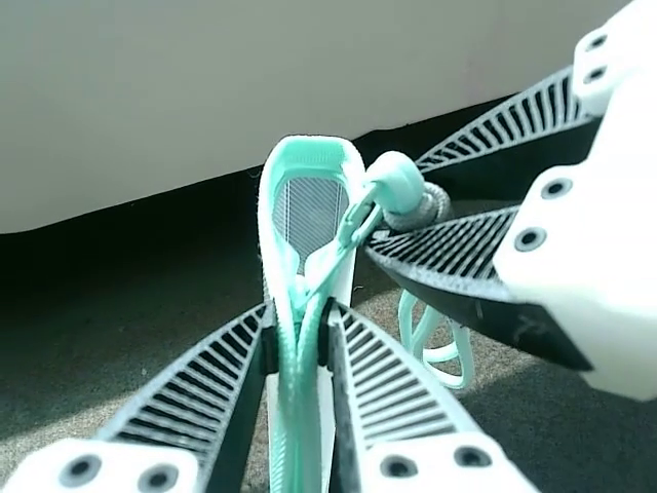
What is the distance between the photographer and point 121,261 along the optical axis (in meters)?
0.400

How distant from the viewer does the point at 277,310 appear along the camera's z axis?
13.8cm

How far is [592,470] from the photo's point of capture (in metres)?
0.284

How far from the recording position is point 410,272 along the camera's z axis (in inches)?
5.10

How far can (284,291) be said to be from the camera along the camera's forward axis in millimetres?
142

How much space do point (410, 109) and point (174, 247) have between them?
0.997 ft

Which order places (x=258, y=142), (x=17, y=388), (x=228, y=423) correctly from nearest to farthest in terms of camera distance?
(x=228, y=423)
(x=17, y=388)
(x=258, y=142)

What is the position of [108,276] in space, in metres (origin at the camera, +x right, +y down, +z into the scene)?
(-0.174, 0.031, 0.390)

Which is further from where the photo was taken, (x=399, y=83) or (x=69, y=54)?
(x=399, y=83)

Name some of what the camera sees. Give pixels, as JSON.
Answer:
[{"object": "pouch", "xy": [307, 204]}]

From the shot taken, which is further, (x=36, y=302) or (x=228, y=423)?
(x=36, y=302)

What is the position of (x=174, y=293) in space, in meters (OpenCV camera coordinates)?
(-0.116, 0.043, 0.377)

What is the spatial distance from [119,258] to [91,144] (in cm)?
10.6

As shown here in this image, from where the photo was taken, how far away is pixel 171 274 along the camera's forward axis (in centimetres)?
38.9

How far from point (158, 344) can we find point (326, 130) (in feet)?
0.914

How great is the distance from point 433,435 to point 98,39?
1.261 feet

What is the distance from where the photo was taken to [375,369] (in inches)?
4.01

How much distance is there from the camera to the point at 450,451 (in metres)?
0.075
